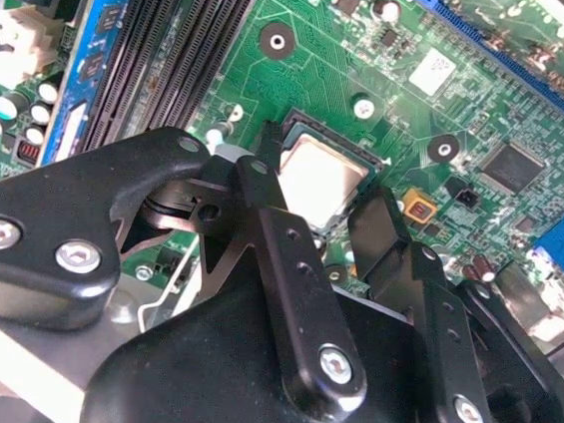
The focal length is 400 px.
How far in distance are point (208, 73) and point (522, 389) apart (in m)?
0.130

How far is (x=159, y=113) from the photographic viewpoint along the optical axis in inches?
5.53

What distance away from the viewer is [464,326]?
9.3cm

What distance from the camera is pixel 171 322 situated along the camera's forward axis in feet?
0.218

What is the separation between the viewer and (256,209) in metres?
0.093

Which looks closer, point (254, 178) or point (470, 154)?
point (254, 178)

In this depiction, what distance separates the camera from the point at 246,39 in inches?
5.11

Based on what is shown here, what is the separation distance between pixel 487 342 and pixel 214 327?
84 millimetres

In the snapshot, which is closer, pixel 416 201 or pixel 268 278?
pixel 268 278

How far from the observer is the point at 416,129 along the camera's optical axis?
14.6 centimetres

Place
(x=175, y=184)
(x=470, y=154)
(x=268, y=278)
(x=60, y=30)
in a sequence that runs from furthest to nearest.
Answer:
(x=470, y=154), (x=60, y=30), (x=175, y=184), (x=268, y=278)

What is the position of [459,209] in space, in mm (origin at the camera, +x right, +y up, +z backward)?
(75, 1, -165)

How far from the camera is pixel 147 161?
0.306ft

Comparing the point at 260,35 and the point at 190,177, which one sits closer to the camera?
the point at 190,177

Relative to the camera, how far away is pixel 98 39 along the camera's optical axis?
0.358ft

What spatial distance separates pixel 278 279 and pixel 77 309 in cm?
3.4

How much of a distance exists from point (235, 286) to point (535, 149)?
0.443 ft

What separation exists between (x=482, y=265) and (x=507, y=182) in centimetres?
4.0

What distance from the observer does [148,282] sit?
18.8cm

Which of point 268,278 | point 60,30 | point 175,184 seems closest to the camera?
point 268,278

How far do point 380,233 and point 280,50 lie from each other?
0.235 ft

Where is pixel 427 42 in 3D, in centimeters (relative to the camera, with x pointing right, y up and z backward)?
(4.9, 5.7, -12.9)

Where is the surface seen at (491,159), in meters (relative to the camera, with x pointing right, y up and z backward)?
(0.082, 0.020, -0.151)
